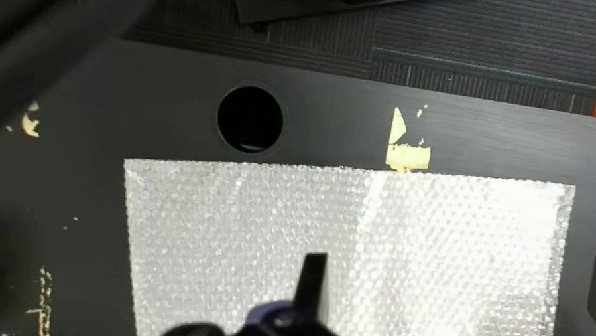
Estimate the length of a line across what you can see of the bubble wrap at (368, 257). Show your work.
Actual size ≈ 52.2 cm
Edges: (130, 248), (561, 266)
Size in pixels = √((561 - 130)² + (266 - 248)²) = 431 px
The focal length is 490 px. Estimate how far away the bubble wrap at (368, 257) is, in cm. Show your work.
Depth = focal length · actual size / size in pixels = 490 · 52.2 / 431 = 59.3 cm
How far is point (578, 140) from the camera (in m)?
0.577
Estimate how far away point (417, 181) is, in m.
0.569
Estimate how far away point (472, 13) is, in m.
1.309
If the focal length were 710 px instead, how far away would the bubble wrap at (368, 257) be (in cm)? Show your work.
Depth = focal length · actual size / size in pixels = 710 · 52.2 / 431 = 86.0 cm
